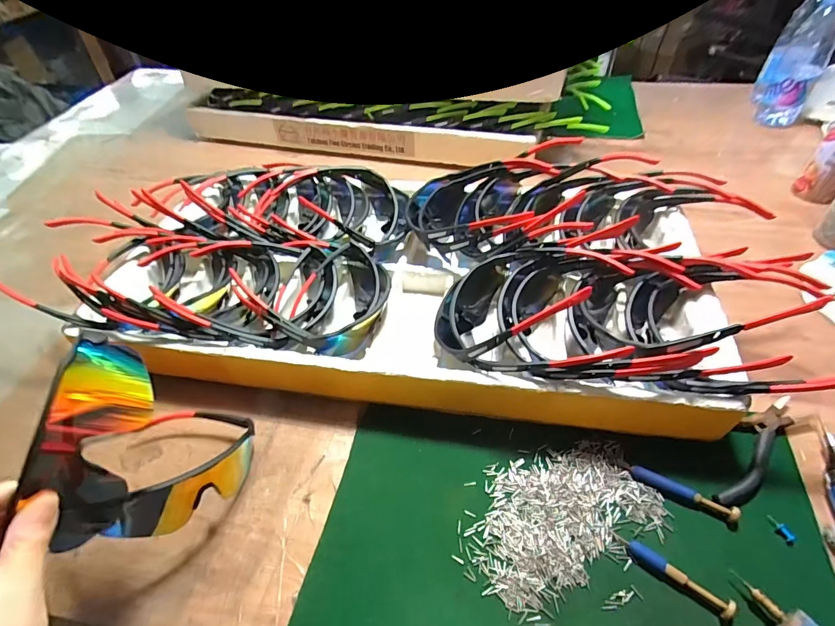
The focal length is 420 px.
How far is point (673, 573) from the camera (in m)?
0.34
